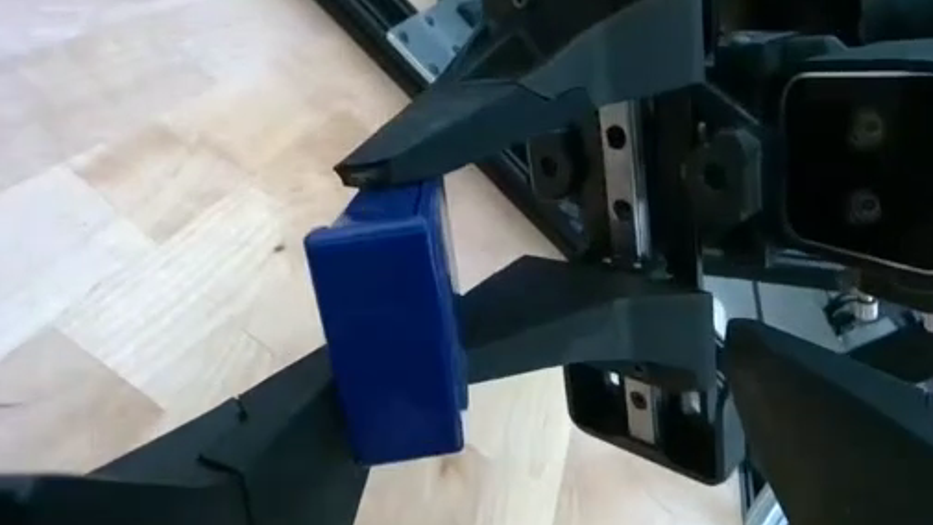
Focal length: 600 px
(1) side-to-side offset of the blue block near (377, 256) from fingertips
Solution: That's 2.6 cm to the left.
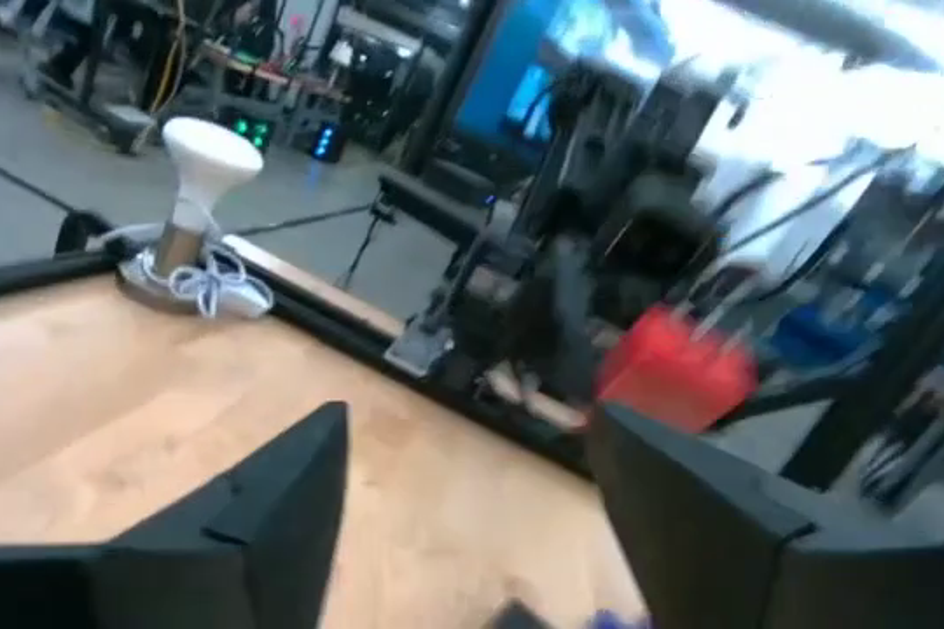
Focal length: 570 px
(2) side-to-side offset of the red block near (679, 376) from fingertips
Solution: That's 9.8 cm to the right.
